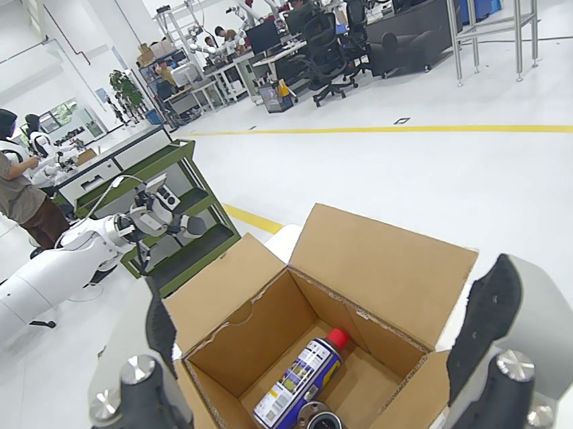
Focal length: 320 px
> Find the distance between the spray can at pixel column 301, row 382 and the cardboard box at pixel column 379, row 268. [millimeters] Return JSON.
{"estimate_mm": 220}
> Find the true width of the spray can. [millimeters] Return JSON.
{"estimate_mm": 64}
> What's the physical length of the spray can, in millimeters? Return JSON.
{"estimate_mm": 193}
